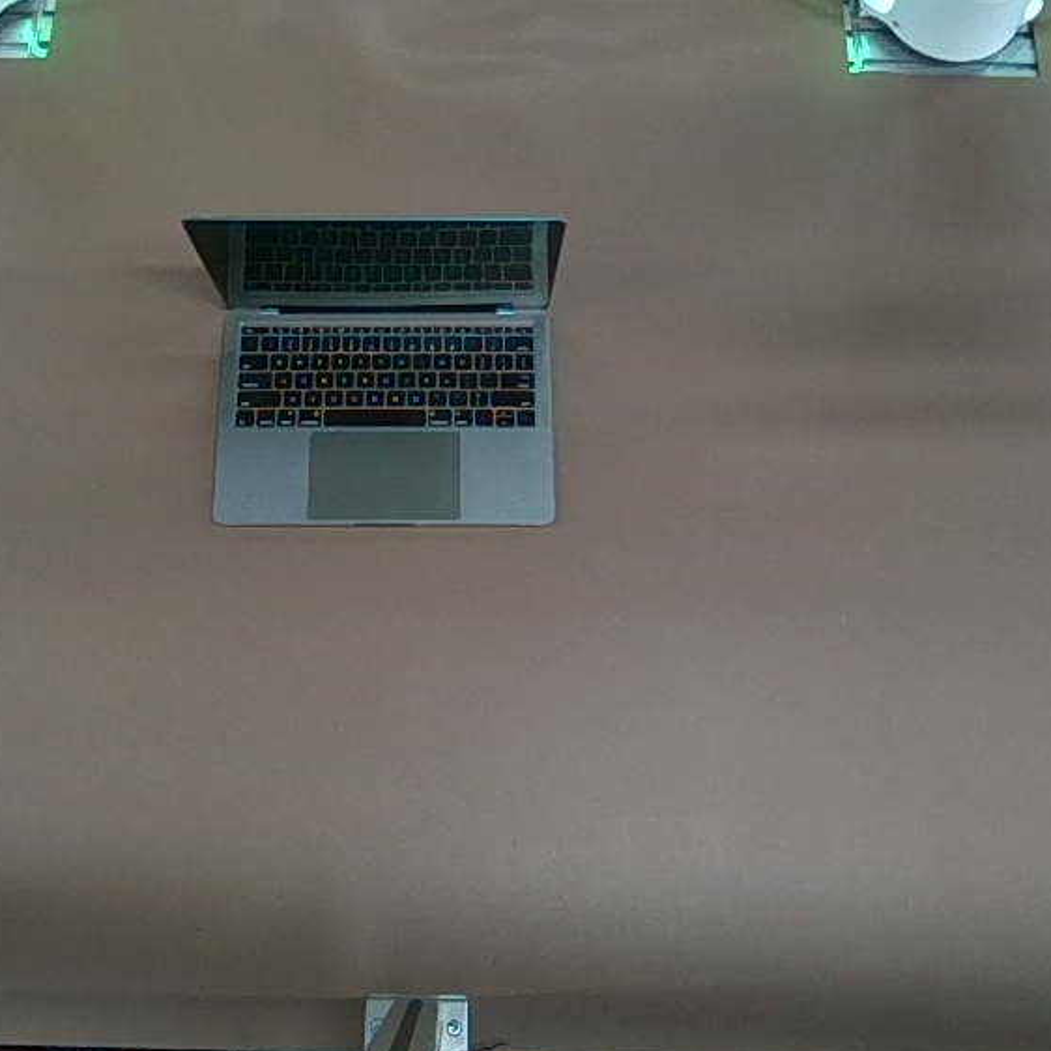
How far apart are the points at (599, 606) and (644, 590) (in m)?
0.043
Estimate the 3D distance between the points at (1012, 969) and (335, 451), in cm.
70.2
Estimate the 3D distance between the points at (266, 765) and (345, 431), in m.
0.303
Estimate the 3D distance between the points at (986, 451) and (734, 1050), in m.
0.567
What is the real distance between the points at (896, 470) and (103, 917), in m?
0.787
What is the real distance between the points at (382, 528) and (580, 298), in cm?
29.6
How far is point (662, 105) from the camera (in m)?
1.234
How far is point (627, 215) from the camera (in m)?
1.192
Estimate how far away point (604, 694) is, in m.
1.044
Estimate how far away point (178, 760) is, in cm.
102.8
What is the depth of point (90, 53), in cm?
125.3
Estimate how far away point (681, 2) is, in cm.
125.8
